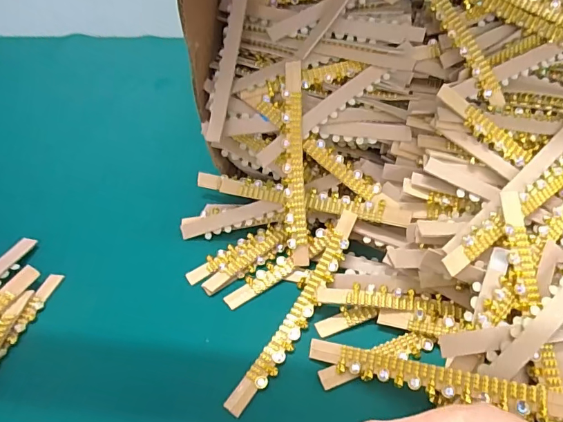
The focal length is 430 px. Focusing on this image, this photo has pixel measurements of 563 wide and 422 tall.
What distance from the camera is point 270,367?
360 mm

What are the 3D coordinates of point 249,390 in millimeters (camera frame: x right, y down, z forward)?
(-24, 142, 350)

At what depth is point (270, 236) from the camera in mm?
457

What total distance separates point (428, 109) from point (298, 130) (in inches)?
5.06

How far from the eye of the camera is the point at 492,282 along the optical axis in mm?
331

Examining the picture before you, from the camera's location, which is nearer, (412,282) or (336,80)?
(412,282)

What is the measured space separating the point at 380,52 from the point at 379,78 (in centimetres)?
2.9

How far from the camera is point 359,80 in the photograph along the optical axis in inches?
16.95

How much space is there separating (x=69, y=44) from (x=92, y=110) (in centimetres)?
27.3

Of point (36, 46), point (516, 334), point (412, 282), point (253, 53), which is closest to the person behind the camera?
point (516, 334)

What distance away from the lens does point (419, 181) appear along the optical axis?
397mm

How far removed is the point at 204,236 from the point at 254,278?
3.21 inches

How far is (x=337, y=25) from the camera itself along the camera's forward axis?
459 millimetres

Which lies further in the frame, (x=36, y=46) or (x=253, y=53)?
(x=36, y=46)

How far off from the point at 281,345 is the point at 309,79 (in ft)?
0.853

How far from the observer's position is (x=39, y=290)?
1.462ft

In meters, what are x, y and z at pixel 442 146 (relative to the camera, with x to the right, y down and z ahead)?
(0.156, -0.062, 0.405)

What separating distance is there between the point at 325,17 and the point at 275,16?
0.197 feet

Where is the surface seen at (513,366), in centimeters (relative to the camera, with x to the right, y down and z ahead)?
(16.4, 11.0, 29.6)

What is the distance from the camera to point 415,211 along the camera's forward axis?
0.401 meters

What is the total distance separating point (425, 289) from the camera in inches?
14.72

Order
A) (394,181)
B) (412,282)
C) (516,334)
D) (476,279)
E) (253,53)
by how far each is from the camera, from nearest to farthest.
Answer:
(516,334)
(476,279)
(412,282)
(394,181)
(253,53)
